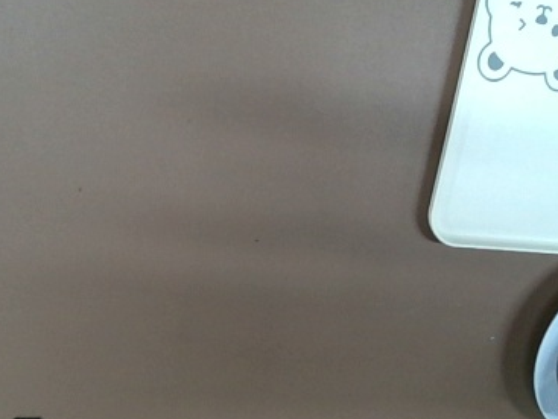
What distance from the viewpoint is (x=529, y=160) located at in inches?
22.39

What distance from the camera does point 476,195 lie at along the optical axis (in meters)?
0.56

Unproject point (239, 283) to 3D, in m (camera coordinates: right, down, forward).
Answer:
(-0.036, 0.067, 0.534)

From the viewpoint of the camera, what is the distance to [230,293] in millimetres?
535

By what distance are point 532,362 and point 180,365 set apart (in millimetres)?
382

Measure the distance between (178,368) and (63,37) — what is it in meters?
0.30

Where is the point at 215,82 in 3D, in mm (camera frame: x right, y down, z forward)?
(-52, -103, 481)

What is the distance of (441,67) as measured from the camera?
52.4 cm

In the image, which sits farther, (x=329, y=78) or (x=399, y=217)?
(x=399, y=217)

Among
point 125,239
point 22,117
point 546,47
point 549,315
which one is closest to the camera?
point 22,117

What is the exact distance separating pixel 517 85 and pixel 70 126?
0.39m

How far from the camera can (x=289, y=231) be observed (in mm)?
532

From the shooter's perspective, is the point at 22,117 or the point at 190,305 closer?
the point at 22,117

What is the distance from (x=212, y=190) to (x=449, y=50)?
23.9cm

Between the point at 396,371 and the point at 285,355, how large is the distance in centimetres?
12.2

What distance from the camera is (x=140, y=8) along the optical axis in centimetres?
45.2

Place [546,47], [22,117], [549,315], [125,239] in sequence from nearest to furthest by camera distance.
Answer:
1. [22,117]
2. [125,239]
3. [546,47]
4. [549,315]

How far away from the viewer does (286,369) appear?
0.57 m

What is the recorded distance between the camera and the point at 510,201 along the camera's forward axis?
576mm

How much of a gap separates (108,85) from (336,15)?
193 mm

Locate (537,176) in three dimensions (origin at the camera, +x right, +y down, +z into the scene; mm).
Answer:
(248, -31, 576)

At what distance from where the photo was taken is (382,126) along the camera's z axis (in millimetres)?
526

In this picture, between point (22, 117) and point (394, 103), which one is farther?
point (394, 103)
